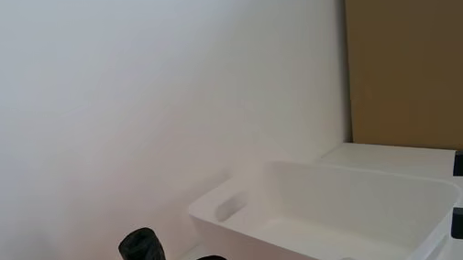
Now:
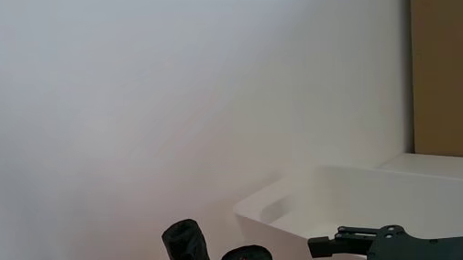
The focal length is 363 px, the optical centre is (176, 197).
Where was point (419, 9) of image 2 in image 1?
[353, 6]
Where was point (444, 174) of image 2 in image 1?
[379, 163]
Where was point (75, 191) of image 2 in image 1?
[21, 202]
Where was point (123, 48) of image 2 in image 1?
[65, 46]
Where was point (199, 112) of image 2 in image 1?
[149, 111]
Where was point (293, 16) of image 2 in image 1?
[239, 12]
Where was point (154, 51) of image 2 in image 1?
[99, 49]
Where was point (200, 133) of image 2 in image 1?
[151, 133]
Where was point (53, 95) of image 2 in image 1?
out of view
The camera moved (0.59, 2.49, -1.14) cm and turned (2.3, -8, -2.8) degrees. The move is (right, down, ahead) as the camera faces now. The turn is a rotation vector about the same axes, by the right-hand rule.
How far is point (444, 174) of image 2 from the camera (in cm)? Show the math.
Same point in image 1: (379, 163)
Lens distortion: small
With the camera's turn undone = (379, 163) rotated by (-2.3, 8, 2.8) degrees = (452, 187)
Parallax in y = 187 − 174 = 13 px
Pixels from centre = 187 − 197 = -10 px
Depth = (focal length × move down − pixels from centre × move ahead) ÷ parallax = (363 × 2.49 − (-10) × (-1.14)) ÷ 13 = (903.87 − 11.4) ÷ 13 = 892.47 ÷ 13 = 68.7 cm
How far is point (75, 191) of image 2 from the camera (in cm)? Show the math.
Same point in image 1: (21, 202)
Lens distortion: small
With the camera's turn undone = (21, 202) rotated by (-2.3, 8, 2.8) degrees = (77, 210)
Parallax in y = 210 − 191 = 19 px
Pixels from centre = 210 − 197 = 13 px
Depth = (focal length × move down − pixels from centre × move ahead) ÷ parallax = (363 × 2.49 − 13 × (-1.14)) ÷ 19 = (903.87 − (-14.82)) ÷ 19 = 918.69 ÷ 19 = 48.4 cm
